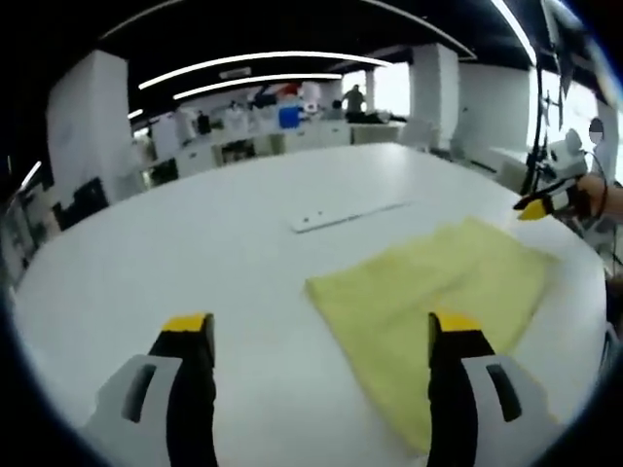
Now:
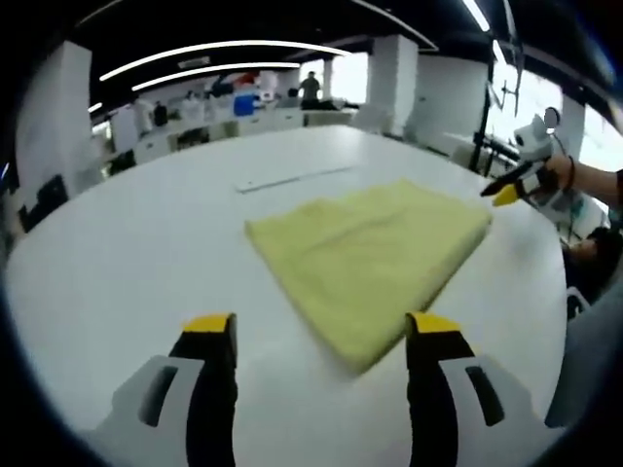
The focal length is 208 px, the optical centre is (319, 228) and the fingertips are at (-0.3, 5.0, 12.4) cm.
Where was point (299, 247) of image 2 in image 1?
[368, 319]
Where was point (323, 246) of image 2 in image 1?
[394, 319]
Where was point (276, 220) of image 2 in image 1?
[341, 279]
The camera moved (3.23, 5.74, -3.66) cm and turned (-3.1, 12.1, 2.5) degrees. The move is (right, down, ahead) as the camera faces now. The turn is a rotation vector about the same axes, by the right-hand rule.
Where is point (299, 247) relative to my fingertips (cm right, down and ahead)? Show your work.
Same point in image 1: (368, 319)
Lens distortion: too large to triangulate
Depth ≈ 23.9 cm
Right of the camera = (x - centre x) · depth / focal length = (299 - 319) · 23.9 / 208 = -2.3 cm
Down from the camera = (y - centre y) · depth / focal length = (247 - 228) · 23.9 / 208 = 2.2 cm
From the fingertips = (right, down, depth) - fingertips = (-2.3, 2.2, 23.9) - (-0.3, 5.0, 12.4) = (-2.0, -2.8, 11.5) cm
If I closed now, would that point be between the fingertips? no
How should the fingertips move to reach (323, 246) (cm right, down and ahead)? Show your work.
Same point in image 1: (394, 319)
Lens distortion: too large to triangulate
Depth ≈ 24.0 cm
Right of the camera = (x - centre x) · depth / focal length = (323 - 319) · 24.0 / 208 = 0.5 cm
Down from the camera = (y - centre y) · depth / focal length = (246 - 228) · 24.0 / 208 = 2.1 cm
From the fingertips = (right, down, depth) - fingertips = (0.5, 2.1, 24.0) - (-0.3, 5.0, 12.4) = (0.8, -2.9, 11.6) cm
If I closed now, would that point be between the fingertips? no
